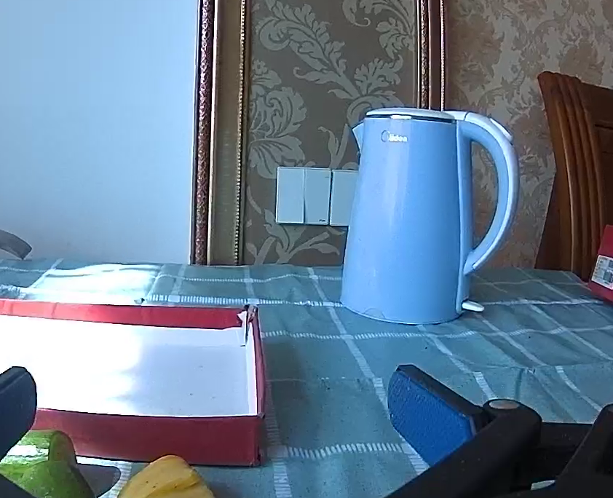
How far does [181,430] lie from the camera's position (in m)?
0.28

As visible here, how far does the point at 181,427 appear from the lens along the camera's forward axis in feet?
0.93

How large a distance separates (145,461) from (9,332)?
230 mm

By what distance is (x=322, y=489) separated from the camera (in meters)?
0.28

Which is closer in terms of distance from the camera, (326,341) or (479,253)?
(326,341)

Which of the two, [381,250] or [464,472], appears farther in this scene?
[381,250]

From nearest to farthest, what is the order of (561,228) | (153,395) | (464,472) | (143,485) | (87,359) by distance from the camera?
(464,472) → (143,485) → (153,395) → (87,359) → (561,228)

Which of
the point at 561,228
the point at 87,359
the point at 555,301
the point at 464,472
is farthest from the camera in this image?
the point at 561,228

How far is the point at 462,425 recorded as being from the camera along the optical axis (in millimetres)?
98

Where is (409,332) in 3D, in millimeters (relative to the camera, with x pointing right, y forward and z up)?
(109, 558, -86)

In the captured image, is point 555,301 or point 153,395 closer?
point 153,395

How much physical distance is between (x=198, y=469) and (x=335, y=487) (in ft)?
0.26

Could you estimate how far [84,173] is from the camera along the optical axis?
85.2cm

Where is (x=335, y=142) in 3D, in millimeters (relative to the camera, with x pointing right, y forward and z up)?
(49, 858, 169)

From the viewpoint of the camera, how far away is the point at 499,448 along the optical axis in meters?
0.08

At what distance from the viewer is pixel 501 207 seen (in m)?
0.56

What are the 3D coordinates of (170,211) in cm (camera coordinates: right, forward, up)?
(-22.3, 87.9, 6.2)

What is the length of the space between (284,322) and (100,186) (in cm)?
47.4

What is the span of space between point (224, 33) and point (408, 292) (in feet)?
1.59

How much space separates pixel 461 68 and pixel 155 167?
572 millimetres

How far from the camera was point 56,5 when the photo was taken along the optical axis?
79.7 cm

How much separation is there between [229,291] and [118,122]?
39.1cm

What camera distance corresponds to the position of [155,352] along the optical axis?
1.427ft
